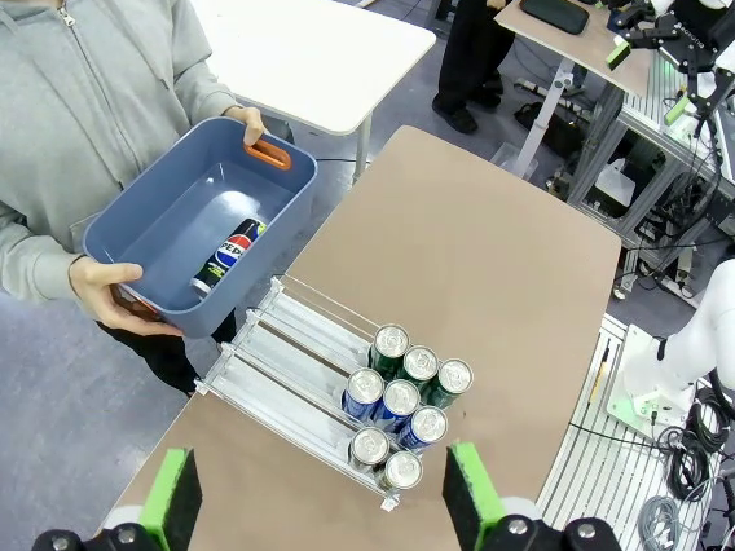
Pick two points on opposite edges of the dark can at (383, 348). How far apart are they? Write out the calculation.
True size ≈ 4.6 cm
Opposite edges: (373, 344), (402, 357)
Apparent size = √((402 − 373)² + (357 − 344)²) = 32 px
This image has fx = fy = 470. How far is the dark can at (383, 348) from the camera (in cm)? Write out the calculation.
Depth = focal length × true size ÷ apparent size = 470 × 4.6 ÷ 32 = 67.6 cm
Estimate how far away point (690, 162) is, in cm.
129.5
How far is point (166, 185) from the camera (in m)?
0.609
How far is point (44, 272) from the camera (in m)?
0.505
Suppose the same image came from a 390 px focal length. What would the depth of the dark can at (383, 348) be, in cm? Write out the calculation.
Depth = focal length × true size ÷ apparent size = 390 × 4.6 ÷ 32 = 56.1 cm
